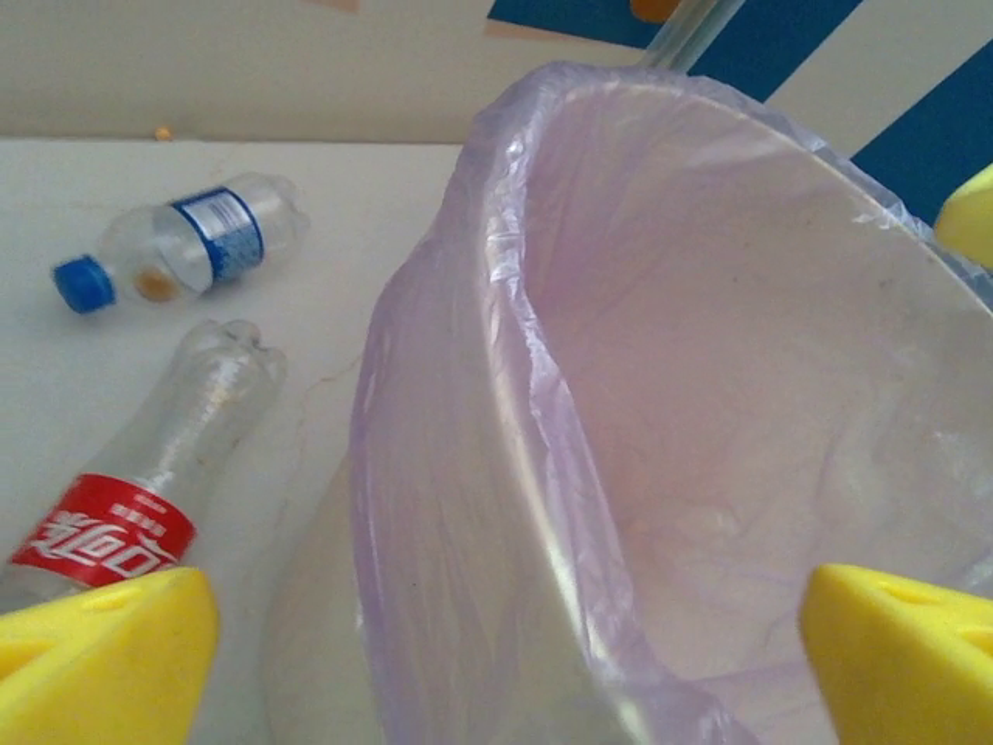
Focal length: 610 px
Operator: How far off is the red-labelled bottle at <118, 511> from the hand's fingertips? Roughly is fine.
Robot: 25 cm
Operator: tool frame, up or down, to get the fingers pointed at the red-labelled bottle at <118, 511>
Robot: down
